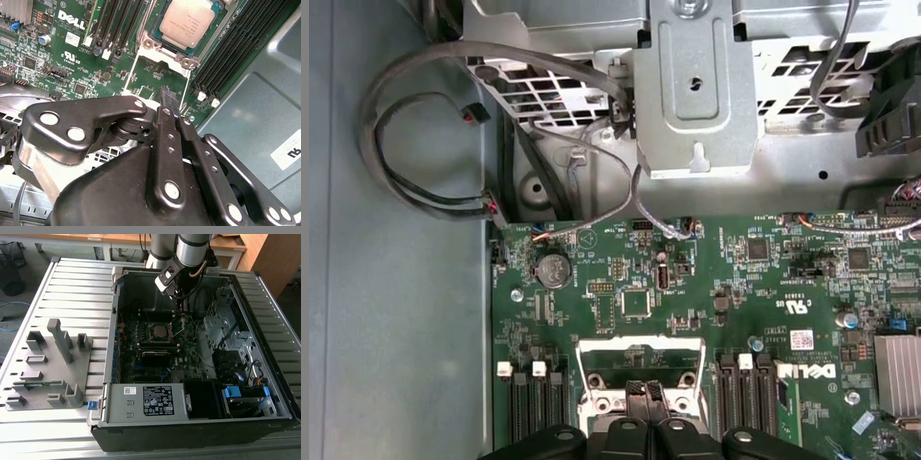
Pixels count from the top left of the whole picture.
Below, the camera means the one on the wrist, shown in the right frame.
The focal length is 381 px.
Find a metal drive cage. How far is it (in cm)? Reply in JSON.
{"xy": [696, 86], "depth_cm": 15.2}
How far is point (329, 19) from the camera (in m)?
0.122
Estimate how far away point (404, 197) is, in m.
0.145
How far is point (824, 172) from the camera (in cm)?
23.9
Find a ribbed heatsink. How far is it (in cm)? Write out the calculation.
Pixel: (897, 369)
Edge pixels: (897, 335), (897, 416)
Size in the image = 416 − 335 = 81 px
Actual size ≈ 4.3 cm
Depth = focal length × actual size ÷ size in the image = 381 × 4.3 ÷ 81 = 20.2 cm
